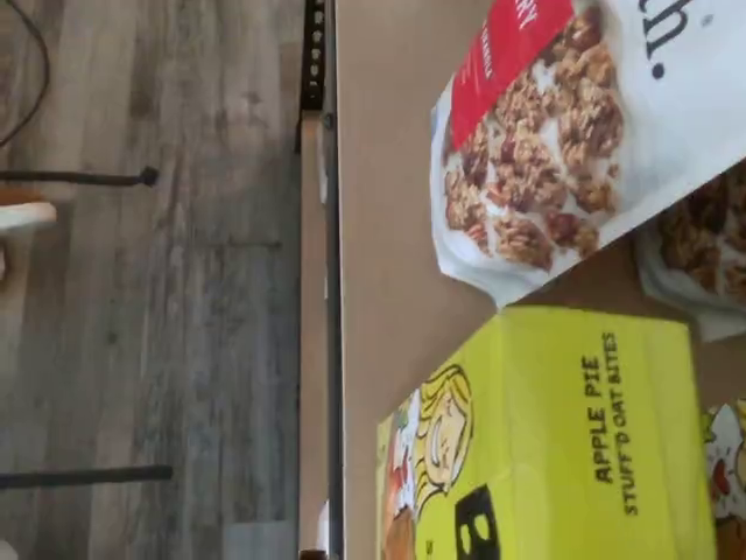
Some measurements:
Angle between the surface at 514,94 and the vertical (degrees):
15
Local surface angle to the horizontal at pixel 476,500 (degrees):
83
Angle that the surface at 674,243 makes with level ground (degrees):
79
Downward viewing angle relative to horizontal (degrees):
66
